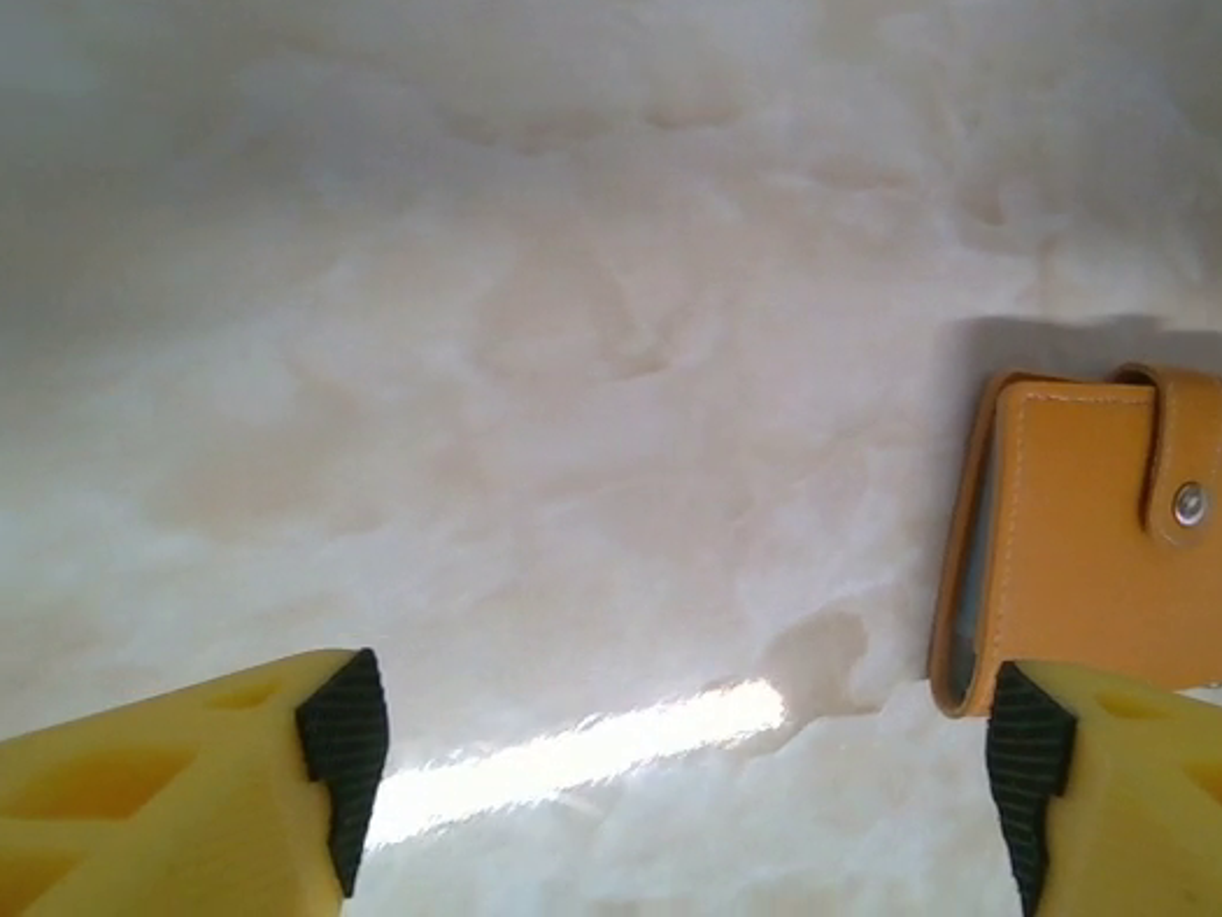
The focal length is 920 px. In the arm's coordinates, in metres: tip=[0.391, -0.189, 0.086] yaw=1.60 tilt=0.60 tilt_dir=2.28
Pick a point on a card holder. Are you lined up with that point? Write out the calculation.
Card holder: at (1132, 503)
Going straight down, the gripper lands at: (488, 528)
Offset right in the image: about 0.138 m
Offset up in the image: about -0.005 m (as if seen from straight overhead; perspective puts the point's pixel above the landing spot)
Image right, in the arm's axes = (cos(yaw), sin(yaw)) = (cos(1.60), sin(1.60)) = (-0.029, 1.000)
Image up, in the arm's axes = (-sin(yaw), cos(yaw)) = (-1.000, -0.029)
Move = offset right * image right + offset up * image up = 0.138 * (-0.029, 1.000) + (-0.005) * (-1.000, -0.029) = (0.001, 0.138) m
Target = tip + move = (0.391, -0.189) + (0.001, 0.138) = (0.392, -0.051) m
Distance to move = sqrt(0.001^2 + 0.138^2) = 0.138 m
Lined up (within 0.02 m)? 0.138 >= 0.02, so no
